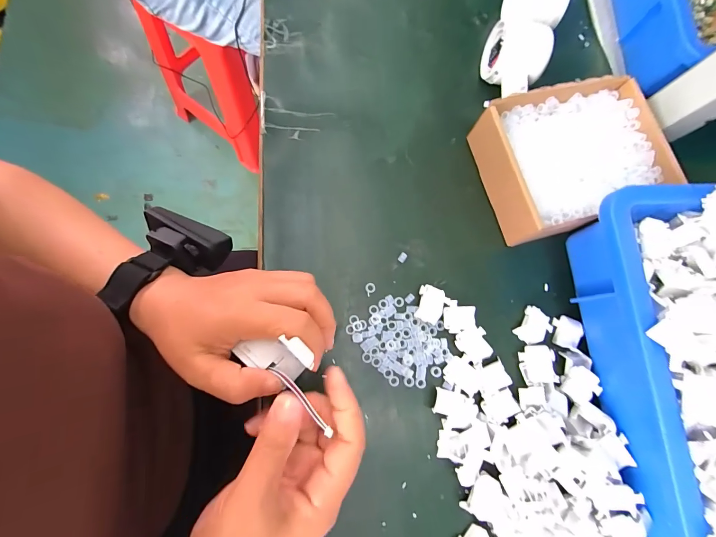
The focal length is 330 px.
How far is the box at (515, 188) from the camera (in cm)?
33.4
